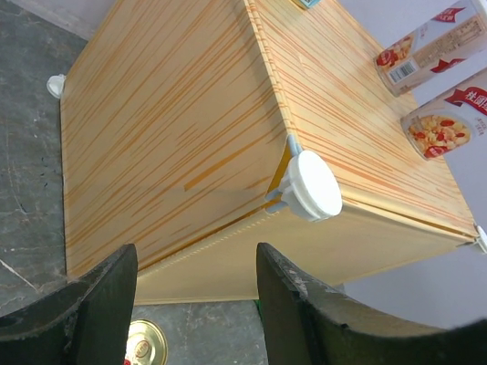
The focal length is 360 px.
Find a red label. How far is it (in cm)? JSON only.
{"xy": [447, 16], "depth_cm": 41.3}
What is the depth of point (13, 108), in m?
0.435
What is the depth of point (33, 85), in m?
0.470
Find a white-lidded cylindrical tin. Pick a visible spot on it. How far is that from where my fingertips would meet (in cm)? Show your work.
Where the fingertips would meet: at (195, 249), depth ≈ 14.9 cm
White-lidded cylindrical tin: at (441, 44), depth ≈ 41.8 cm
Ahead = object depth - fingertip depth = 41.8 - 14.9 = 26.9 cm
Right of the fingertips ≈ 28.9 cm
Down from the fingertips ≈ -20.9 cm
Distance = sqrt(ahead^2 + right^2 + down^2) = sqrt(26.9^2 + 28.9^2 + (-20.9)^2) = 44.7 cm
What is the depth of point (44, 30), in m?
0.524
